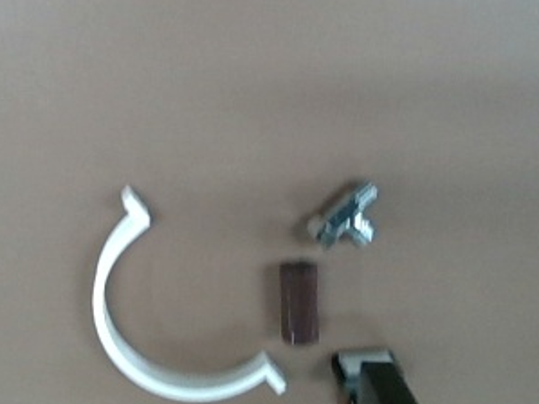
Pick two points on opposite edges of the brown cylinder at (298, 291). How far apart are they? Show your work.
Real size ≈ 6.5 cm
Edge pixels: (297, 260), (300, 345)
Apparent size = √((300 - 297)² + (345 - 260)²) = 85 px
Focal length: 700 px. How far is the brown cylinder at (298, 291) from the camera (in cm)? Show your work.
Depth = focal length × real size / apparent size = 700 × 6.5 / 85 = 53.5 cm
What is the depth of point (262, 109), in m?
0.534
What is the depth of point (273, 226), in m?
0.550
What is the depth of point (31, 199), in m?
0.533
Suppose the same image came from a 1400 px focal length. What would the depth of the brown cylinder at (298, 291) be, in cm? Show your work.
Depth = focal length × real size / apparent size = 1400 × 6.5 / 85 = 107.1 cm
